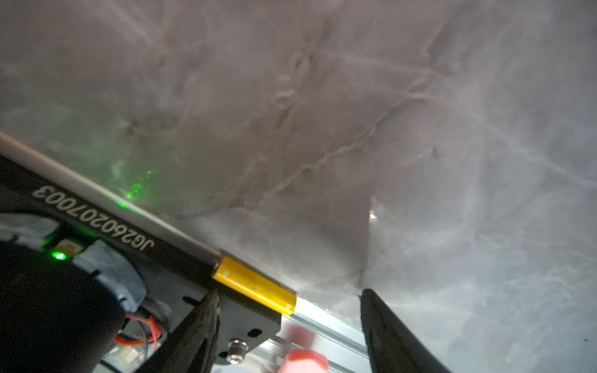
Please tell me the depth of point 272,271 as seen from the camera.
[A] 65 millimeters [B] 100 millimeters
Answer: B
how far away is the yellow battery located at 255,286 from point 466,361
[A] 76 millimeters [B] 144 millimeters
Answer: B
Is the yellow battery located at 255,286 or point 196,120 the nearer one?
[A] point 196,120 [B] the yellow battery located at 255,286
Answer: A
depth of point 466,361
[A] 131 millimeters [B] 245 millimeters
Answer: A
